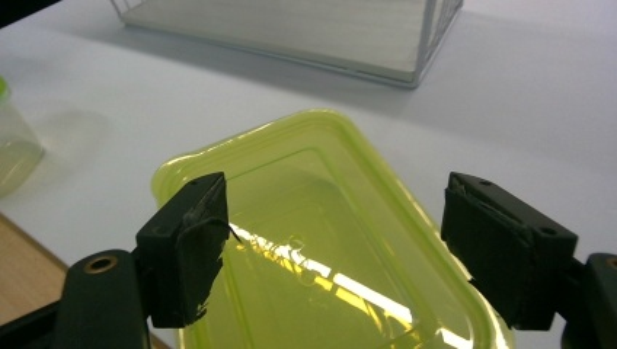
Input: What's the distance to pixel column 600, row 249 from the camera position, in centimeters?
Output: 17.0 cm
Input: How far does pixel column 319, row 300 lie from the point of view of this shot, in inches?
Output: 6.7 in
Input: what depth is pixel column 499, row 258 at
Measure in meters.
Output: 0.076 m
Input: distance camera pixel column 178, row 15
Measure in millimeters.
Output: 385 mm
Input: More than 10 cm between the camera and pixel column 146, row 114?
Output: yes
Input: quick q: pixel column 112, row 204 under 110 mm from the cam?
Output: no
